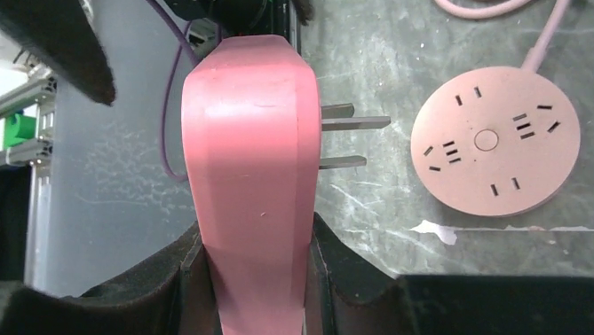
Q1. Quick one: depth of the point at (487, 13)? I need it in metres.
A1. The point at (487, 13) sits about 0.291 metres away.

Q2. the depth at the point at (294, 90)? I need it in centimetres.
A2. Maybe 8.3 centimetres.

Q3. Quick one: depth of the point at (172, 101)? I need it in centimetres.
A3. It's about 48.6 centimetres away.

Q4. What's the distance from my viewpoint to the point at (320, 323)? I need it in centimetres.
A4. 9.0 centimetres from the camera.

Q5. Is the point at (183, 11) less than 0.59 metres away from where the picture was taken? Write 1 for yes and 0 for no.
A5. 1

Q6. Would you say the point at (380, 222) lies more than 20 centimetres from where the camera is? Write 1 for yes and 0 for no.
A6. 1

